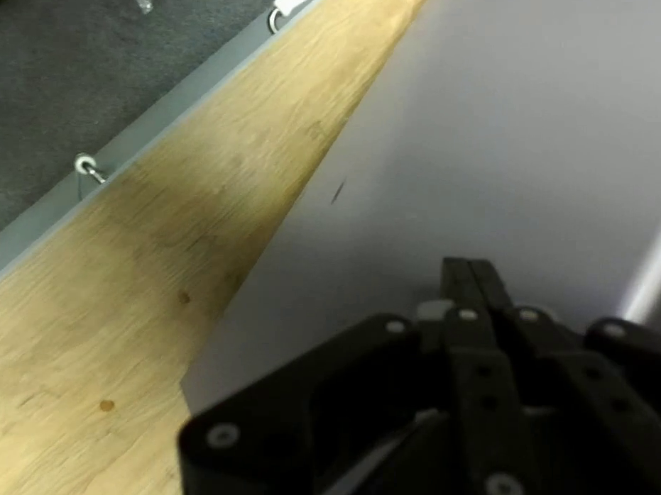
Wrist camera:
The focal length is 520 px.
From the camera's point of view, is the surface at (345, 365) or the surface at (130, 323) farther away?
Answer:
surface at (130, 323)
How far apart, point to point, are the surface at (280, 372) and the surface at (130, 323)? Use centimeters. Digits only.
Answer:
34.7
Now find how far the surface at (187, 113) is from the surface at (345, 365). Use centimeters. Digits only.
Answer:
35.5
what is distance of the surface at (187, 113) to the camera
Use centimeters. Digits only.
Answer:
41.8
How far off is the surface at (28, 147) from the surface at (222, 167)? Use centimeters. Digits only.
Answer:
112.3
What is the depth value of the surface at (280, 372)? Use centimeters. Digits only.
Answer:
10.7
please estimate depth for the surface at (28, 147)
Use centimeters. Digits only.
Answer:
132.9
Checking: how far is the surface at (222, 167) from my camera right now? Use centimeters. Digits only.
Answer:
43.2
